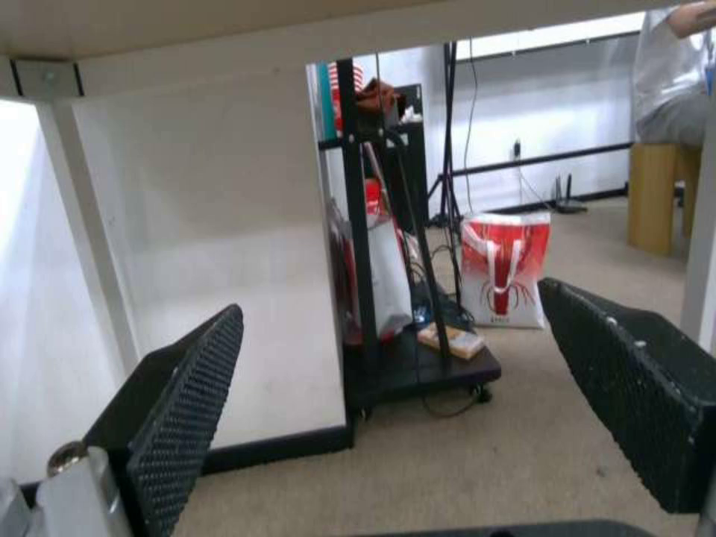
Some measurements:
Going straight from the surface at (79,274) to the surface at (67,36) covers 44 cm.
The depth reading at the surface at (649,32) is 173 cm.
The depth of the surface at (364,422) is 99 cm.
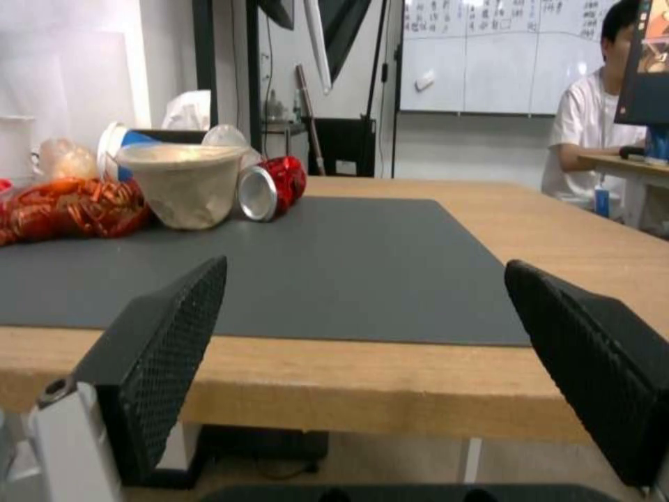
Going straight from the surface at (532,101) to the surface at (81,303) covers 282 cm.
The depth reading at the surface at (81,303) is 24 cm.
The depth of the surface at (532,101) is 242 cm.
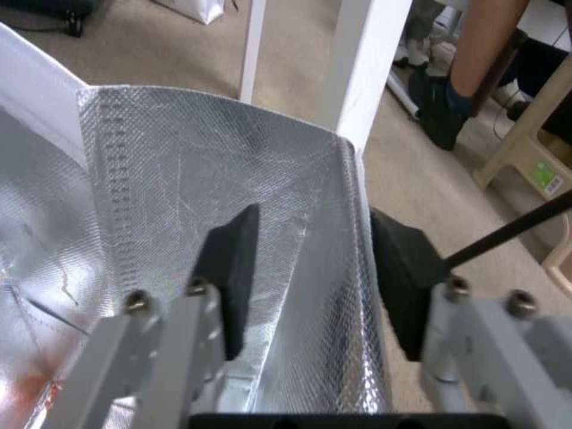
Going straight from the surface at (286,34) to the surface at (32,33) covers 89 cm.
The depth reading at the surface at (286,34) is 128 cm.
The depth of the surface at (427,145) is 94 cm.
